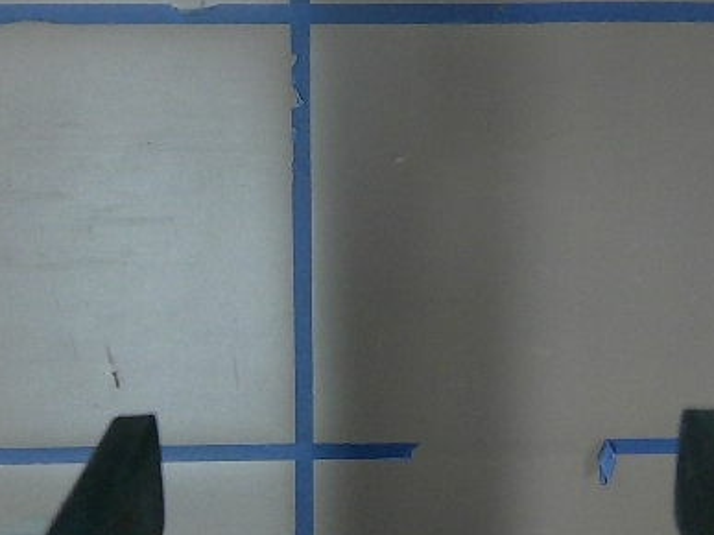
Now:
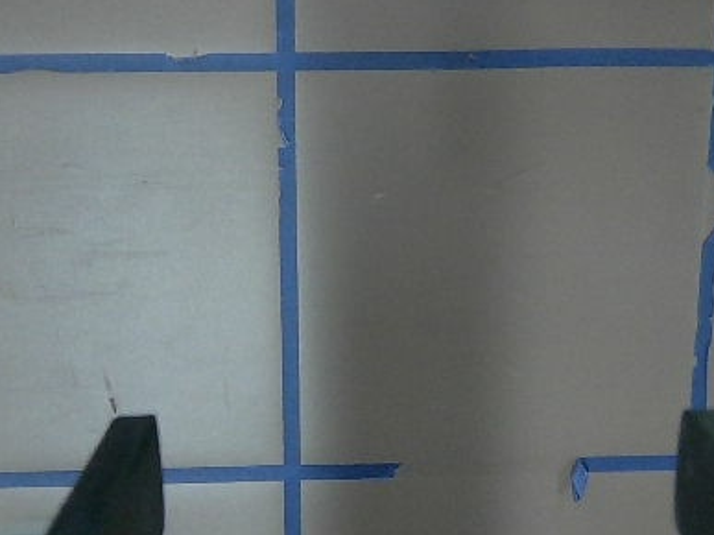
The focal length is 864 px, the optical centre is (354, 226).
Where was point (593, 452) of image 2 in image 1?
[621, 434]
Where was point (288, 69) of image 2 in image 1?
[303, 22]
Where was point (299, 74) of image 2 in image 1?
[314, 28]
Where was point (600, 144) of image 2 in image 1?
[638, 106]
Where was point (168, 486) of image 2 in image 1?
[174, 467]
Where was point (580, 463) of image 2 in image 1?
[608, 446]
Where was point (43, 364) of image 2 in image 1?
[42, 335]
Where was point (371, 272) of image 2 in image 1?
[390, 241]
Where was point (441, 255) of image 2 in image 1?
[465, 224]
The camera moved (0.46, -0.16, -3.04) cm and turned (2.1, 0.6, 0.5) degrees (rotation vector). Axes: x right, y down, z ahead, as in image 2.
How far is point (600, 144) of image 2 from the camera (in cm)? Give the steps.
Same point in image 1: (638, 106)
Lens distortion: small
With the camera's turn undone = (638, 106) rotated by (-2.1, -0.6, -0.5) degrees = (626, 136)
Shift in x = 626 − 600 = 26 px
Pixels from centre = 626 − 354 = 272 px
Depth = (focal length × move right − pixels from centre × move ahead) ÷ shift = (864 × 0.46 − 272 × (-3.04)) ÷ 26 = (397.44 − (-826.88)) ÷ 26 = 1224.32 ÷ 26 = 47.1 cm
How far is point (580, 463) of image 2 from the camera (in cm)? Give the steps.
Same point in image 1: (608, 446)
Lens distortion: small
With the camera's turn undone = (608, 446) rotated by (-2.1, -0.6, -0.5) degrees = (603, 477)
Shift in x = 603 − 580 = 23 px
Pixels from centre = 603 − 354 = 249 px
Depth = (focal length × move right − pixels from centre × move ahead) ÷ shift = (864 × 0.46 − 249 × (-3.04)) ÷ 23 = (397.44 − (-756.96)) ÷ 23 = 1154.4 ÷ 23 = 50.2 cm
